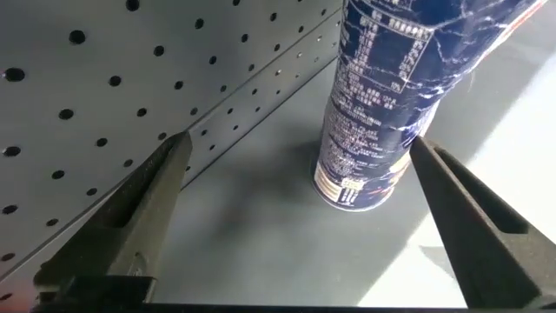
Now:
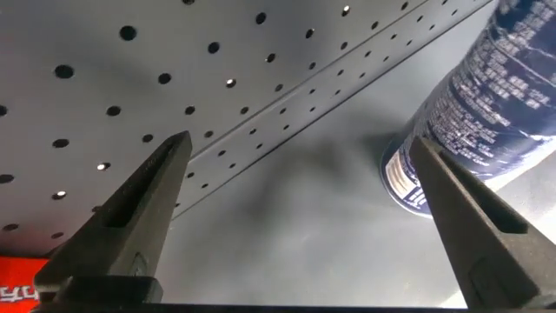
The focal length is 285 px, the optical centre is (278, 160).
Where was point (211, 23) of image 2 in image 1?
[109, 58]
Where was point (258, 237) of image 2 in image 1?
[198, 257]
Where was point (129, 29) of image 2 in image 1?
[18, 71]
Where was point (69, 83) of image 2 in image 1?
out of view
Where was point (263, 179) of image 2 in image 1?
[198, 200]
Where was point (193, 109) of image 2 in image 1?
[107, 139]
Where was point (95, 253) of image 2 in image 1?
on the gripper
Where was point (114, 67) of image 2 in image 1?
[7, 107]
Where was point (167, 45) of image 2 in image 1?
[65, 82]
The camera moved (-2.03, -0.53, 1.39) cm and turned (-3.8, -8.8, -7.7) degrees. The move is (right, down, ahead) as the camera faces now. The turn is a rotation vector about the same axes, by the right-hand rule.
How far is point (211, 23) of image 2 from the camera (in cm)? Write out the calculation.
Match in image 1: (109, 58)
Lens distortion: small
Without the rotation = (109, 58) rotated by (3.8, 8.8, 7.7) degrees = (175, 26)
Shift in x = 175 - 211 = -36 px
Pixels from centre = 175 - 278 = -103 px
Depth = (focal length × move right - pixels from centre × move ahead) / shift = (285 × (-2.03) - (-103) × 1.39) / (-36) = (-578.55 - (-143.17)) / (-36) = -435.38 / (-36) = 12.1 cm
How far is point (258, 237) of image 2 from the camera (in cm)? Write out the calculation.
Match in image 1: (198, 257)
Lens distortion: small
Without the rotation = (198, 257) rotated by (3.8, 8.8, 7.7) degrees = (234, 226)
Shift in x = 234 - 258 = -24 px
Pixels from centre = 234 - 278 = -44 px
Depth = (focal length × move right - pixels from centre × move ahead) / shift = (285 × (-2.03) - (-44) × 1.39) / (-24) = (-578.55 - (-61.16)) / (-24) = -517.39 / (-24) = 21.6 cm
